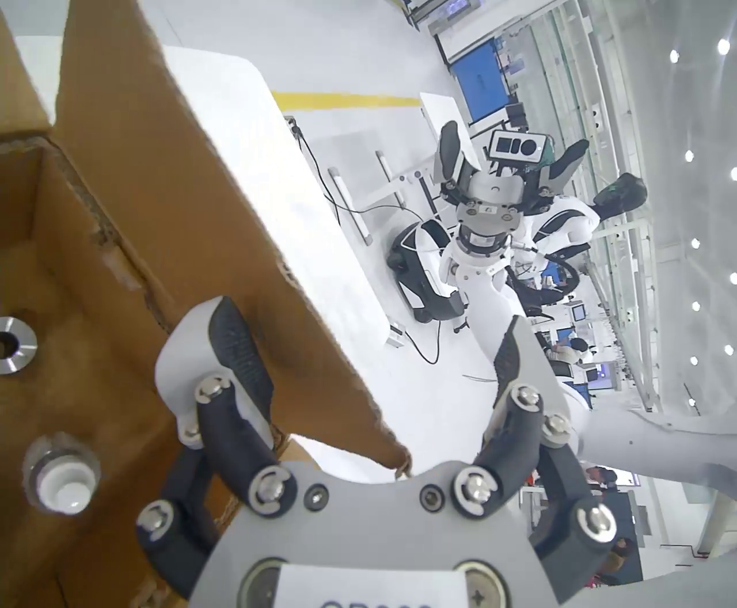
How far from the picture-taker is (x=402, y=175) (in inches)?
54.08

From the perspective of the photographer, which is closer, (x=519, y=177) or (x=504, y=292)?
(x=519, y=177)

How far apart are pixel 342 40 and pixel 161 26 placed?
5.636ft

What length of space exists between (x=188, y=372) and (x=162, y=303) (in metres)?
0.09

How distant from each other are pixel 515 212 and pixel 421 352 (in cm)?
184.3

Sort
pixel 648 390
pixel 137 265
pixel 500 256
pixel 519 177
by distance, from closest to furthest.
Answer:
1. pixel 137 265
2. pixel 519 177
3. pixel 500 256
4. pixel 648 390

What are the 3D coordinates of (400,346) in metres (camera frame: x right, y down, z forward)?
(0.180, 0.285, 1.851)

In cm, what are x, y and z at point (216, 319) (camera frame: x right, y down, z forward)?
(-5.6, 0.6, 9.7)

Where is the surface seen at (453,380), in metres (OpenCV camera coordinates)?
(0.712, 0.679, 2.454)

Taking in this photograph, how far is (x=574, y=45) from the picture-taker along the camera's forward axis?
4298 millimetres

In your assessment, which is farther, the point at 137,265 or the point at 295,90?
the point at 295,90

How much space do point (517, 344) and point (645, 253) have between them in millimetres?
7151

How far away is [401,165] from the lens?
2.51m

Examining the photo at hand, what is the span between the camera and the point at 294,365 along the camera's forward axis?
12.5cm

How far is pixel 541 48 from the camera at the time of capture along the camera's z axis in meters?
4.57

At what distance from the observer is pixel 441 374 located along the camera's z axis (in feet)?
7.49

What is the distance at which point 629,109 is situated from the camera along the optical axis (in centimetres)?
421.5

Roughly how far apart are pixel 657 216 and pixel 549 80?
3242 millimetres

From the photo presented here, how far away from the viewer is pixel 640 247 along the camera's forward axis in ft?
16.34

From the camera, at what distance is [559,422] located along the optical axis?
7.9 centimetres

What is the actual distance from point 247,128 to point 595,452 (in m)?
0.76

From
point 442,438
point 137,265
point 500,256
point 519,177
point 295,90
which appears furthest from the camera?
point 442,438

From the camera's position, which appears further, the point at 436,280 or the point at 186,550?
the point at 436,280
